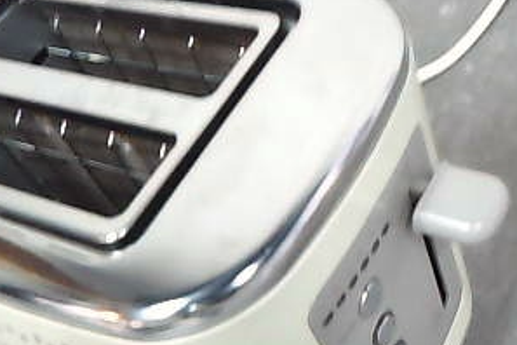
Prompt: Grasp planning: width of the white lever? Answer in m. Tell me briefly.
Response: Around 0.028 meters, I'd say.

Prompt: Any idea how far the toaster located at 157,178 is from the button located at 385,330? Answer in m. Tell me briefly.
Response: Close to 0.096 meters.

